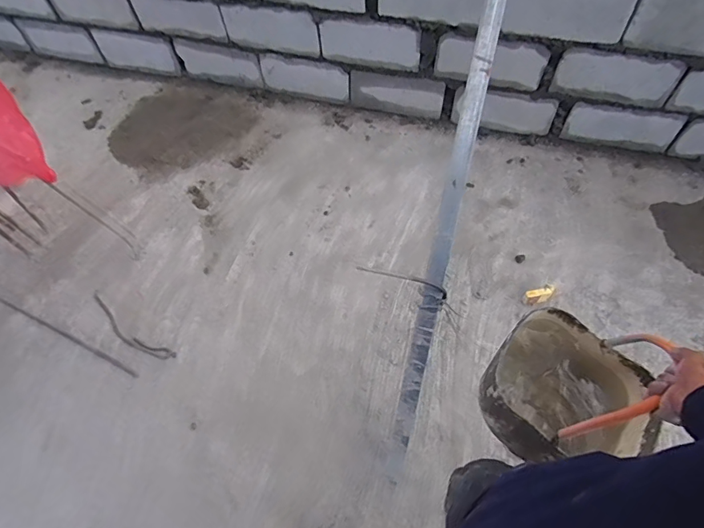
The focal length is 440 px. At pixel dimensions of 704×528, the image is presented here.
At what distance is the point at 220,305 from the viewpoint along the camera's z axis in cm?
147.0

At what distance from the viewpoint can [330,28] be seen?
1611mm

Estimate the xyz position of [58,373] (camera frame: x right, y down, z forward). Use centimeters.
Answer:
(-91.8, 34.4, 137.3)

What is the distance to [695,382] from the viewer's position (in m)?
0.55

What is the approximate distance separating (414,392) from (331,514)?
40.7 cm

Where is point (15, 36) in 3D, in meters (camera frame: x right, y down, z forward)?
(-1.534, -1.037, 2.002)

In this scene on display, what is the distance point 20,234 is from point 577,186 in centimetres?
202.2

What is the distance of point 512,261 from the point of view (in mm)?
1522

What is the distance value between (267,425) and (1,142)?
105.6cm

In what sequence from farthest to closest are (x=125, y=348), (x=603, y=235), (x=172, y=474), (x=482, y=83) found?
(x=603, y=235) → (x=125, y=348) → (x=172, y=474) → (x=482, y=83)

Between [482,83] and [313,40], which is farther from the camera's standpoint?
[313,40]

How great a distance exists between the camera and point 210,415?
1.31 m

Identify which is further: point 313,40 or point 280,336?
point 313,40

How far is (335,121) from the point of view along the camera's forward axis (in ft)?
6.11

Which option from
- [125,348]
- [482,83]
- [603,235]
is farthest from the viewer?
[603,235]

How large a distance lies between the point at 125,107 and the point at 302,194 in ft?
3.02

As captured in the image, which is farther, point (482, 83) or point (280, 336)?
point (280, 336)

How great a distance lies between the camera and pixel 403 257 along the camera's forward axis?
155.6 centimetres

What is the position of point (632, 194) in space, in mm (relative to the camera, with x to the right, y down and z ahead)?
(1057, -261, 1650)

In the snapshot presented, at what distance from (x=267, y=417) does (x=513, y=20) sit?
1472 mm

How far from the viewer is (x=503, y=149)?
1.78m

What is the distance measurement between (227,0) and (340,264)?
41.94 inches

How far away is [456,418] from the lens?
1281mm
